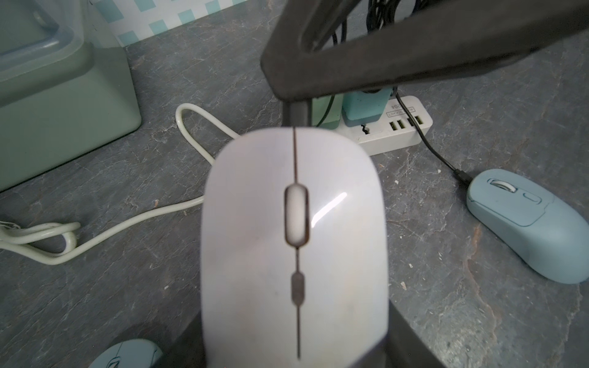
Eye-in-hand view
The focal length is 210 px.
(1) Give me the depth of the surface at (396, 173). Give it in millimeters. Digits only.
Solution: 238
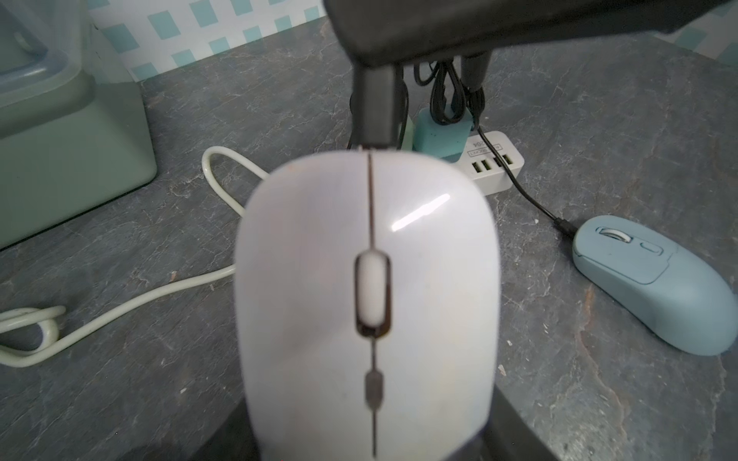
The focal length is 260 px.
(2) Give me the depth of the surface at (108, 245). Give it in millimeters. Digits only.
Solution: 238
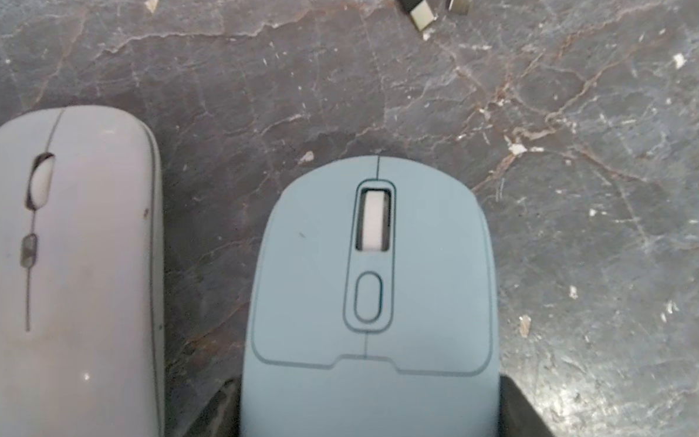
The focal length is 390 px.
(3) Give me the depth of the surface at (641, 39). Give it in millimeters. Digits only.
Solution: 127
